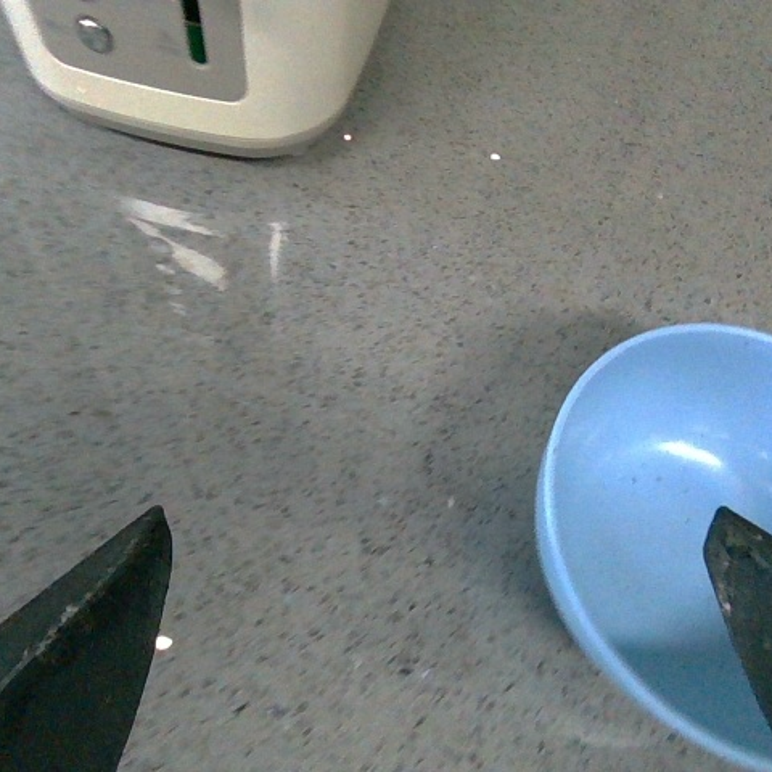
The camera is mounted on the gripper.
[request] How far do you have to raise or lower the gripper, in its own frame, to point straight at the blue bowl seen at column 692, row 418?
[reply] Down by 58 mm
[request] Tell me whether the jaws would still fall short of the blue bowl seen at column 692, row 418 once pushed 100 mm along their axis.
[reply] Yes
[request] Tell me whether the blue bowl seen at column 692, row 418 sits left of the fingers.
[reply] No
